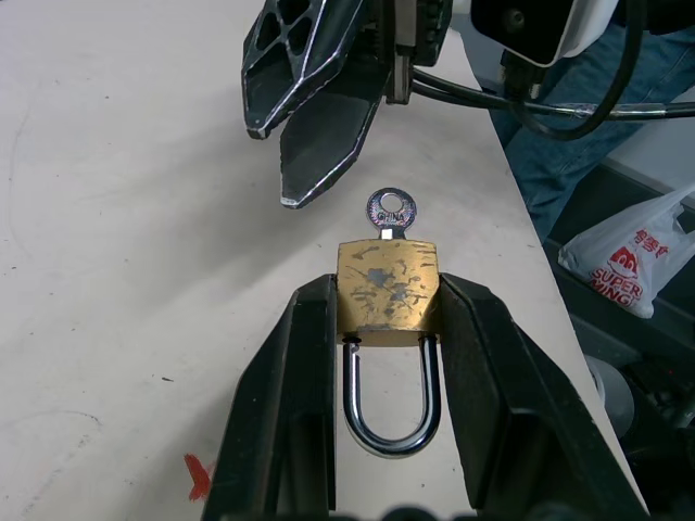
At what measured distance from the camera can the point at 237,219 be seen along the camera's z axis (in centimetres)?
21.5

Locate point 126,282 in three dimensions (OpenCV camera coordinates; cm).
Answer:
(-9.1, 0.8, 17.2)

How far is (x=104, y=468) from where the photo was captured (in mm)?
127

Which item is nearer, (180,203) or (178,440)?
(178,440)

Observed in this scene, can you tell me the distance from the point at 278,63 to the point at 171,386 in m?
0.11

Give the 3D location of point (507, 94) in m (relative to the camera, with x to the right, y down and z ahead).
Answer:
(0.068, -0.073, 0.183)

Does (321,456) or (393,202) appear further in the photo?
(393,202)

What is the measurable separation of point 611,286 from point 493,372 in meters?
1.02

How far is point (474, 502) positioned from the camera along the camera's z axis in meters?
0.07

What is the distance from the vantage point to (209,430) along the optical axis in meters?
0.14

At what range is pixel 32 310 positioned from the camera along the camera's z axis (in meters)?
0.15

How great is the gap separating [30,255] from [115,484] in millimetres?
101

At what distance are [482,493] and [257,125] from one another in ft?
0.30

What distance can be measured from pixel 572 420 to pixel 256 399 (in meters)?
0.05

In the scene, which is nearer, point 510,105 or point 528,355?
point 528,355

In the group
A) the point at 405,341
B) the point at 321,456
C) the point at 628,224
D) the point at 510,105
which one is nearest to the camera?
the point at 321,456

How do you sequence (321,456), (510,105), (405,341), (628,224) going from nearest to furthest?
(321,456) < (405,341) < (510,105) < (628,224)

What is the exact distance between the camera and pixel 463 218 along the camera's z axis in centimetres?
27.7

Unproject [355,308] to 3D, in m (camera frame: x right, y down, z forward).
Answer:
(0.001, 0.010, 0.095)

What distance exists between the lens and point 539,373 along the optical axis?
66mm

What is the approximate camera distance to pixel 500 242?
27.0 centimetres

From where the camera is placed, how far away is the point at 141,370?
15.0 centimetres

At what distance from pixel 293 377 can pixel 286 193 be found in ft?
0.27
